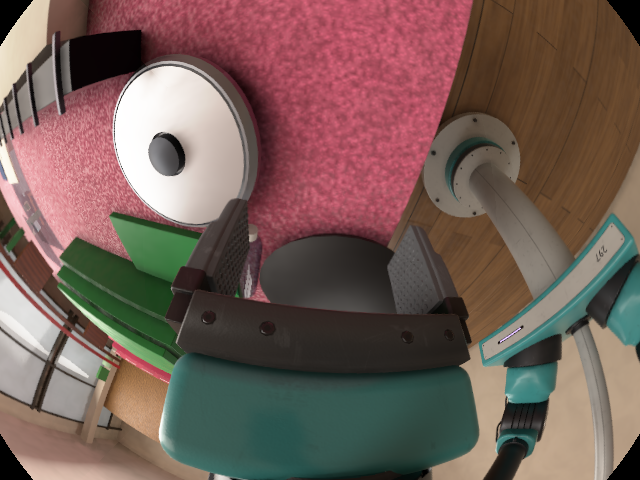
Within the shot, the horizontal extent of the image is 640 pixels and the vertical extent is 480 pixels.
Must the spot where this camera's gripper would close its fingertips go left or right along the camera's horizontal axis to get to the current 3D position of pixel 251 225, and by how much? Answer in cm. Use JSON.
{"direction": "left", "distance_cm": 10.0}

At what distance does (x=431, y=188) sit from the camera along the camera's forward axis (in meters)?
0.939

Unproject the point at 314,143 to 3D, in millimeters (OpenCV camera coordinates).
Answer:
(-6, -106, 231)

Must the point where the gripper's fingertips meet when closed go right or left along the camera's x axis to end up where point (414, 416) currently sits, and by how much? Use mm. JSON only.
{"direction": "right", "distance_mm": 22}

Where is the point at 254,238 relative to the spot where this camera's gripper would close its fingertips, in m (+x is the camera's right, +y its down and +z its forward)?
(-0.094, 0.000, 0.172)

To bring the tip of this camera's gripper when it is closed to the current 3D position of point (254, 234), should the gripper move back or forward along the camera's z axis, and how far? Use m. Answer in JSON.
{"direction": "forward", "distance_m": 0.166}

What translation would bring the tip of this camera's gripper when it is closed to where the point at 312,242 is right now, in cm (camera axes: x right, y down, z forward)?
(-1.4, 0.5, 16.9)

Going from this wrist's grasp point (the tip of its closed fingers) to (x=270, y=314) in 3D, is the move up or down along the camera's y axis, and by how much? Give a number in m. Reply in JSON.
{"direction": "down", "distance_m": 0.024}

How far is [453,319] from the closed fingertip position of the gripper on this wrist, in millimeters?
83

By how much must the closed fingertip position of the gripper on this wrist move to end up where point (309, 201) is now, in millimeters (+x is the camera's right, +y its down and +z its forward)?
(-17, -47, 153)

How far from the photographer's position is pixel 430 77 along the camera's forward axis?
16.2 centimetres

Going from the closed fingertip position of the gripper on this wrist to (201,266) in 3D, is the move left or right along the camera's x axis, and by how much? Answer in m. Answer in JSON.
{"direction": "left", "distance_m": 0.048}

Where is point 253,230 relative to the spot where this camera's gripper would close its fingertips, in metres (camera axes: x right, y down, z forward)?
(-0.095, -0.011, 0.169)

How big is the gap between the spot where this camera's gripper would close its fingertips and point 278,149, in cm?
15.8

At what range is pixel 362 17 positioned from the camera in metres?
0.133

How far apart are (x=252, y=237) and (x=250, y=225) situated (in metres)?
0.019

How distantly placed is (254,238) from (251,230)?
0.012 metres

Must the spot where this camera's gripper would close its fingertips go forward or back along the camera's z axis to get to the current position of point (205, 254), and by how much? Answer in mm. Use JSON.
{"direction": "back", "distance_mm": 50}

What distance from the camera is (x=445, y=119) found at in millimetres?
754
